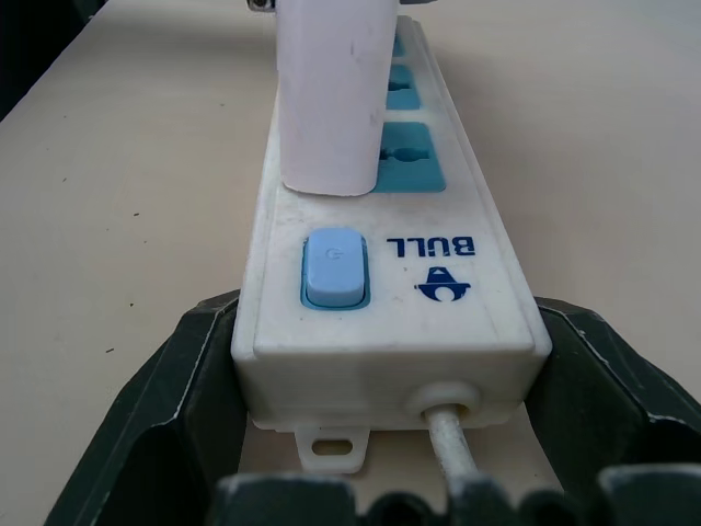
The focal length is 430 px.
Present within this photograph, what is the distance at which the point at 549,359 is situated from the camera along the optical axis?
0.076 m

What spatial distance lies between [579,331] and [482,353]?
17 millimetres

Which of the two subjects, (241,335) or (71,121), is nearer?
(241,335)

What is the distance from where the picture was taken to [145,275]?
12.1cm

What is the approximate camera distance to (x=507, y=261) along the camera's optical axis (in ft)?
0.275

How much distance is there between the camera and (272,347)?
7.0 centimetres

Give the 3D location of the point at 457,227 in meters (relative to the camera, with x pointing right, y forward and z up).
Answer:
(0.024, 0.091, 0.007)

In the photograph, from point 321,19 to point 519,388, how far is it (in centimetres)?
7.6

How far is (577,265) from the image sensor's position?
0.435 ft

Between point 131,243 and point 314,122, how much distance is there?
0.075 meters

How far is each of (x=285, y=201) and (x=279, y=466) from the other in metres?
0.058

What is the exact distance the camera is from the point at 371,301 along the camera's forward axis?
77 mm

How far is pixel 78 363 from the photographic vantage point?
101mm

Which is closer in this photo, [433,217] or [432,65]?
[433,217]

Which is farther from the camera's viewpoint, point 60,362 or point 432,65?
point 432,65

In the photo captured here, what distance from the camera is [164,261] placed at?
12.5cm

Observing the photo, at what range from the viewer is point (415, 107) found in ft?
0.421

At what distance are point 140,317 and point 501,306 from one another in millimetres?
88

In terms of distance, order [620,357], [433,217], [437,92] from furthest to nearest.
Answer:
1. [437,92]
2. [433,217]
3. [620,357]

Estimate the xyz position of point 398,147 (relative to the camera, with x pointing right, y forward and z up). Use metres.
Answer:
(0.014, 0.110, 0.029)

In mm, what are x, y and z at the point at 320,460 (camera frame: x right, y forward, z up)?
(-5, 90, -41)

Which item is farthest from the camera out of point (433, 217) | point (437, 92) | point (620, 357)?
point (437, 92)
